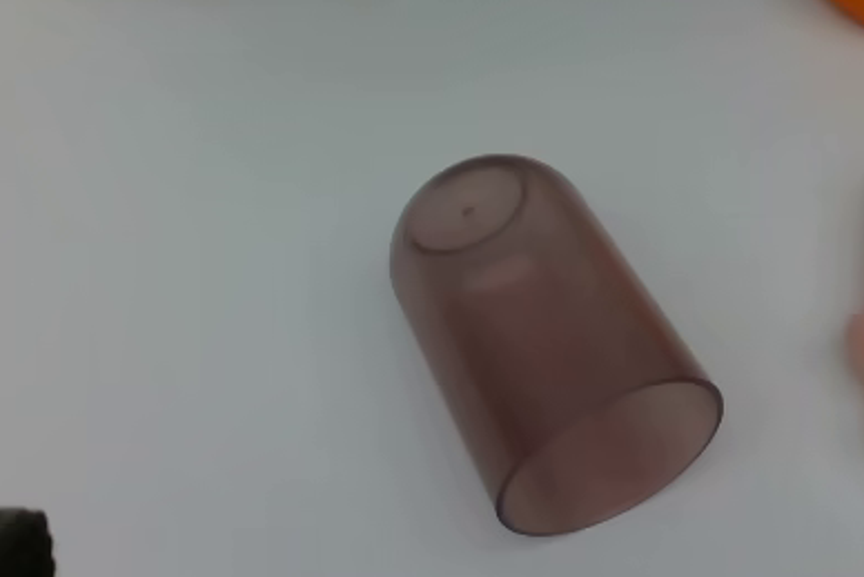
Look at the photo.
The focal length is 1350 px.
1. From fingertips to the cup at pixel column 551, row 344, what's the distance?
~20.9 cm
